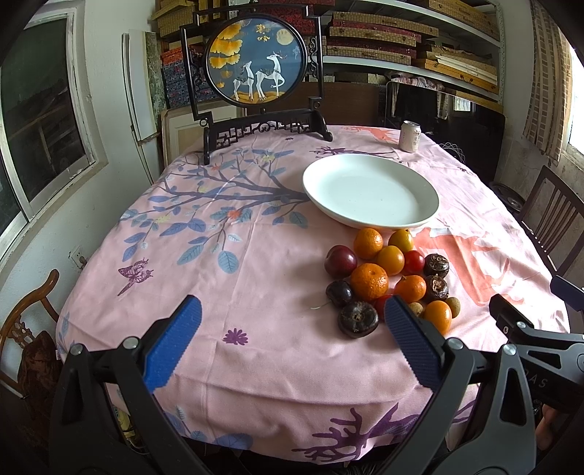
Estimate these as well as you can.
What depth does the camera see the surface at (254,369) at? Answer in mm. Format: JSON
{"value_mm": 174}
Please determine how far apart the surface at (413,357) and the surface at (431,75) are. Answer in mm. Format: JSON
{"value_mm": 1624}
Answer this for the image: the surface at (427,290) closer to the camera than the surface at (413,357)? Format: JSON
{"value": false}
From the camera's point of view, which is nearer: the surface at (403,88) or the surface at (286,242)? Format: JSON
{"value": "surface at (286,242)"}
